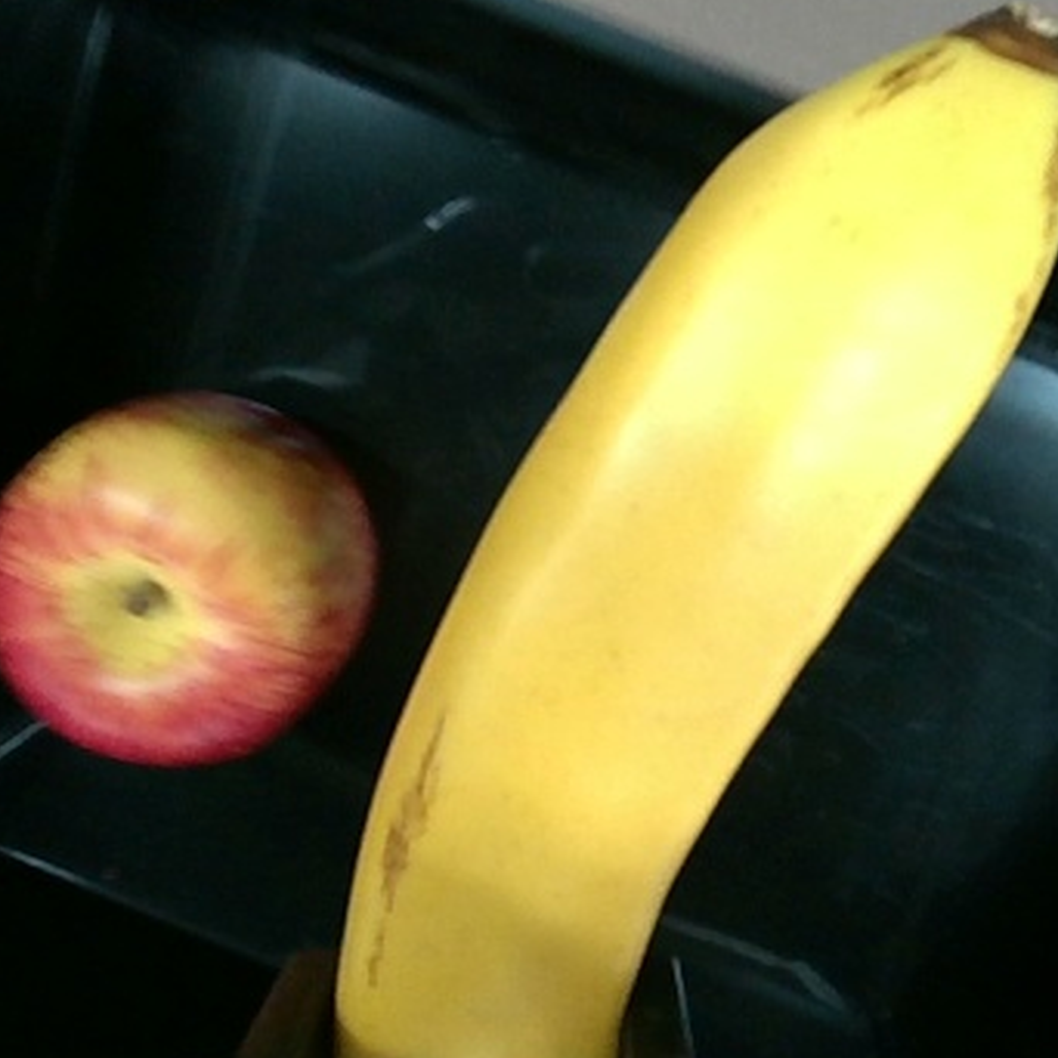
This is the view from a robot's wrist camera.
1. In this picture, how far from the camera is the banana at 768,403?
about 10.9 centimeters
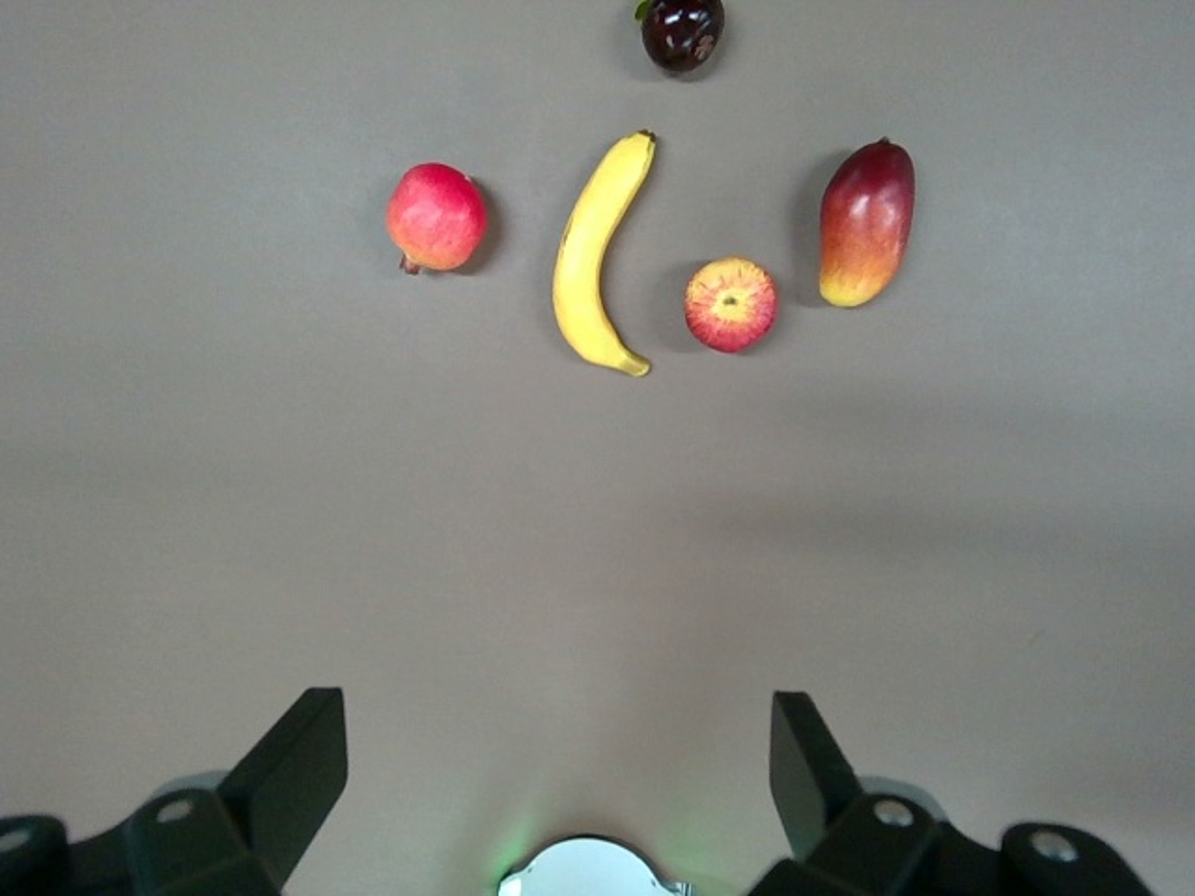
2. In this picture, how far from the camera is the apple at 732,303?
about 54.5 centimeters
